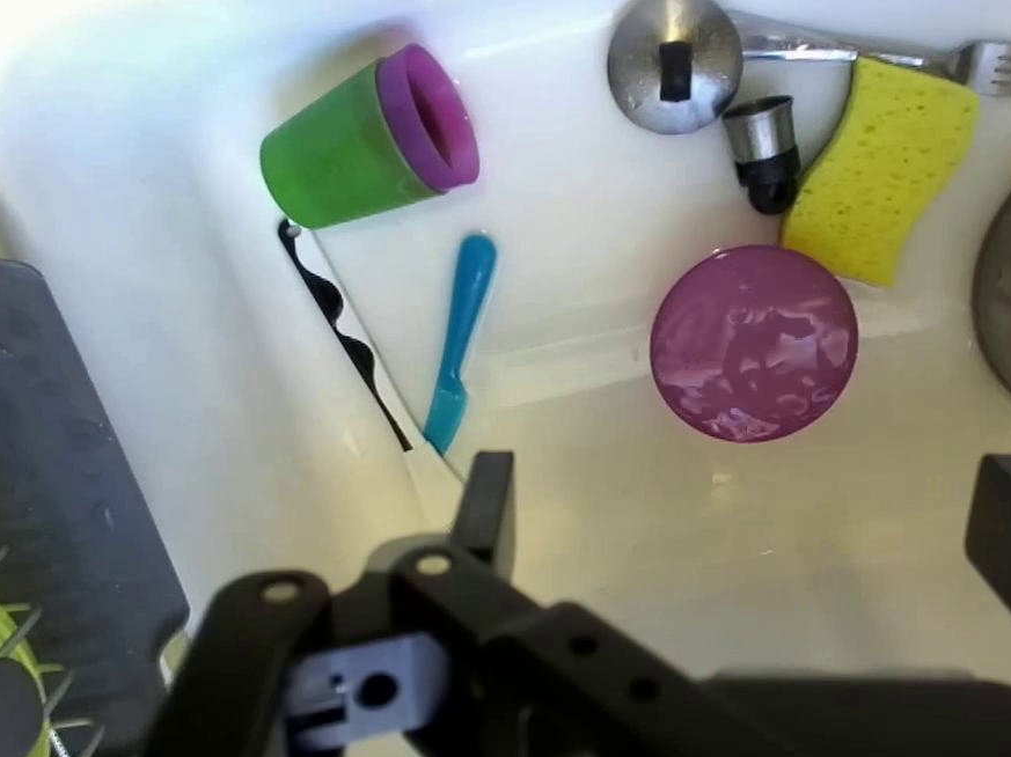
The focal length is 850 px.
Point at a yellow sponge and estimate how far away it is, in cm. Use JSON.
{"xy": [883, 168], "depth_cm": 47.8}
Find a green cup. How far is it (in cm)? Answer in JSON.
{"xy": [373, 151], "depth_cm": 43.2}
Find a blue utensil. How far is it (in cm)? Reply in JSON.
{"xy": [476, 251], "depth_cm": 51.8}
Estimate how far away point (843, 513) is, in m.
0.578
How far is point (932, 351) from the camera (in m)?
0.534
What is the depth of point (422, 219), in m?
0.514
